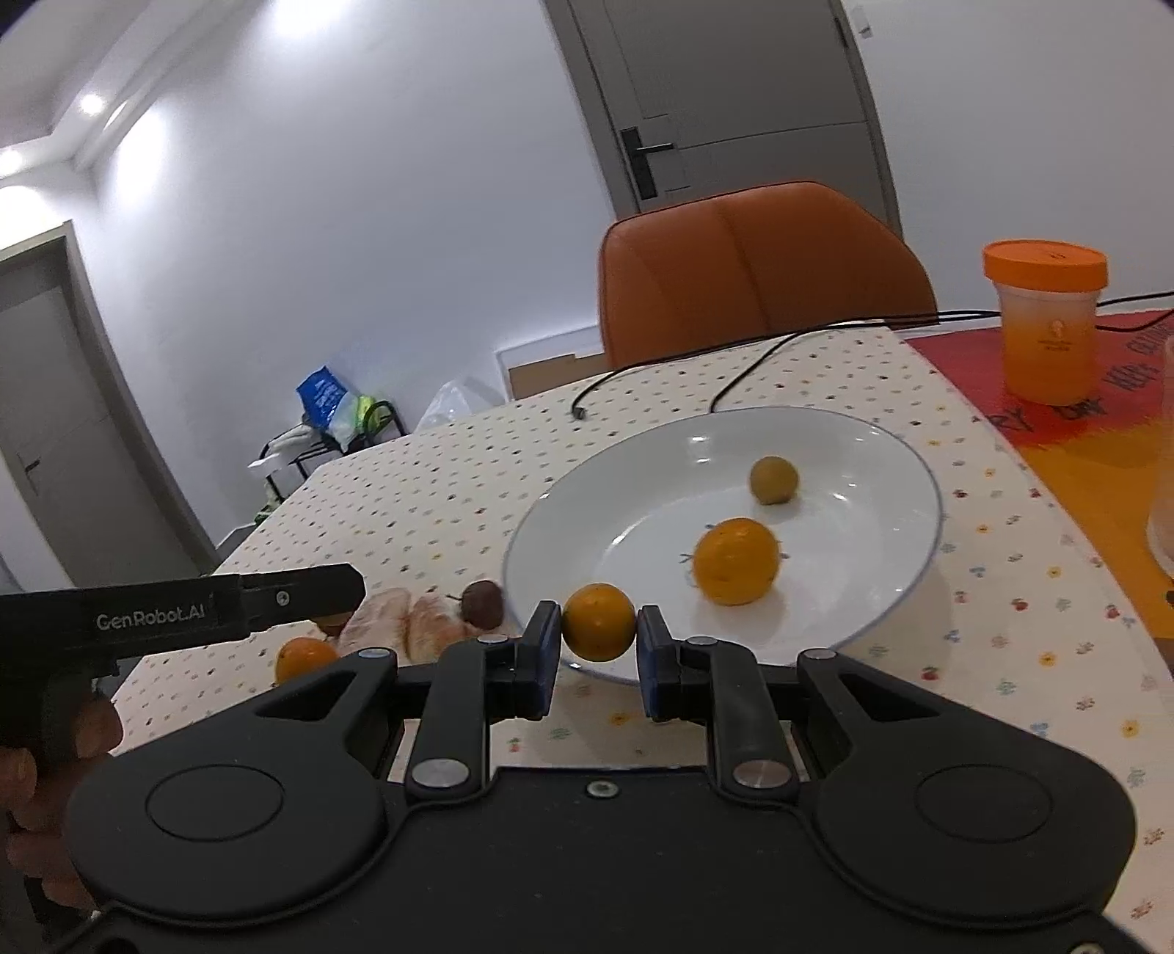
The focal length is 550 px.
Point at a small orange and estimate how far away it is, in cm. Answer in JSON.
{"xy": [599, 623], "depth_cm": 12.2}
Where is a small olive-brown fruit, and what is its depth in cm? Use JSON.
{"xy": [773, 479], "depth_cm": 27.9}
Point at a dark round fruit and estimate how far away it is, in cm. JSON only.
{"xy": [483, 601], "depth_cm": 27.3}
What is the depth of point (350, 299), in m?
1.749
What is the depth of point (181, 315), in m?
1.825
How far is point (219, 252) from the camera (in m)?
1.671
